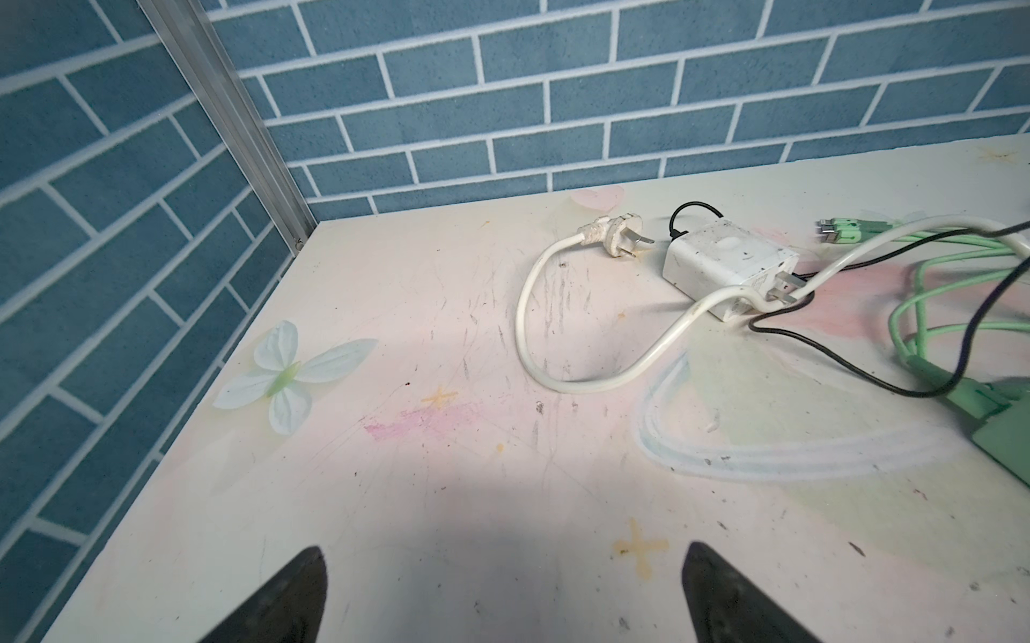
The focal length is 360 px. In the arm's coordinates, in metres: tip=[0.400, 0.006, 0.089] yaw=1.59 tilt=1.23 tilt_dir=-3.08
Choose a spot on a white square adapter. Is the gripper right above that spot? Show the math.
White square adapter: pixel (725, 267)
Where the gripper would land: (521, 623)
Error right in the picture: about 0.140 m
Error up in the picture: about 0.165 m
Picture right, in the arm's axes = (cos(yaw), sin(yaw)) = (cos(1.59), sin(1.59)) = (-0.019, 1.000)
Picture up, in the arm's axes = (-sin(yaw), cos(yaw)) = (-1.000, -0.019)
Move = error right * picture right + error up * picture up = 0.140 * (-0.019, 1.000) + 0.165 * (-1.000, -0.019) = (-0.168, 0.137) m
New position = tip + move = (0.400, 0.006) + (-0.168, 0.137) = (0.232, 0.143) m
Length of the move = sqrt((-0.168)^2 + 0.137^2) = 0.217 m
Lined up (within 0.02 m)? 0.217 >= 0.02, so no
